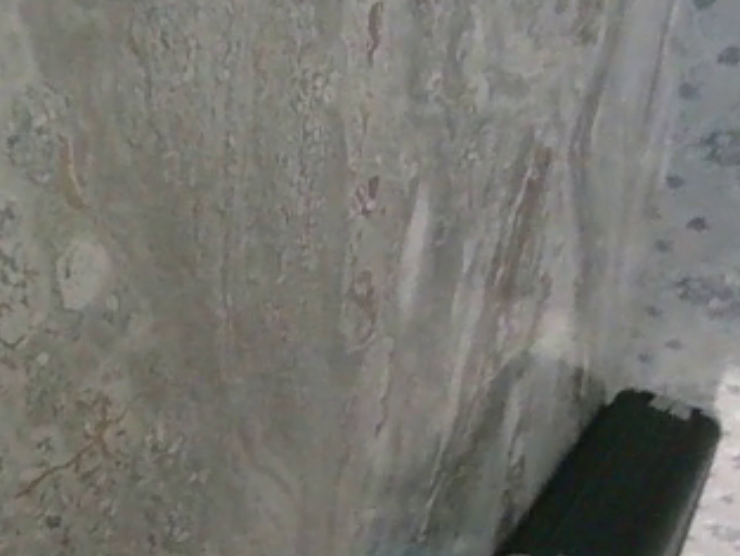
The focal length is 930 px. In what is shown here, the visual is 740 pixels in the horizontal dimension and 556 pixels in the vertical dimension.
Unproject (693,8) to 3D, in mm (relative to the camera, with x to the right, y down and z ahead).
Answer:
(158, -131, 473)

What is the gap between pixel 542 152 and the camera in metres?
0.301

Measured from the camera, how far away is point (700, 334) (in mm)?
632

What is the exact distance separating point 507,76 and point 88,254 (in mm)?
155

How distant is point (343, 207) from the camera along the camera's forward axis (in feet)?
0.638

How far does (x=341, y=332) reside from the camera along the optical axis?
21.0cm

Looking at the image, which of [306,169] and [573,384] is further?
[573,384]

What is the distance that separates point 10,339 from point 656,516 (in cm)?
40.1

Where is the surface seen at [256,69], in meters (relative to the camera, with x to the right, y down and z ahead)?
(-0.018, -0.033, 0.154)

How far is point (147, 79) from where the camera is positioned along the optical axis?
13.2 cm

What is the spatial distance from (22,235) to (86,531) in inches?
2.13

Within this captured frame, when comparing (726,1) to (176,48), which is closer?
(176,48)

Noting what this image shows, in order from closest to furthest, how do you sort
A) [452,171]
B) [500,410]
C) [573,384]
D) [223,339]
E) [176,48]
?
1. [176,48]
2. [223,339]
3. [452,171]
4. [500,410]
5. [573,384]

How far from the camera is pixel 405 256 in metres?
0.230

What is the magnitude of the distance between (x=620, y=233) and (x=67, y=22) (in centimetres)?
36.6

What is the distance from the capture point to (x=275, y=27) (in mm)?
156

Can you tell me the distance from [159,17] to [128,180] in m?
0.023

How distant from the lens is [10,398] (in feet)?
0.406

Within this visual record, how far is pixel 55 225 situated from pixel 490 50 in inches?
5.73

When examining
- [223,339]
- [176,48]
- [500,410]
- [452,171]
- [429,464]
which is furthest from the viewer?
[500,410]

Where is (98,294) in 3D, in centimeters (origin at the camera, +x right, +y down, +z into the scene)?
(-4.0, 0.2, 13.4)

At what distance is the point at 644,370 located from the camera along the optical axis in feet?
2.258
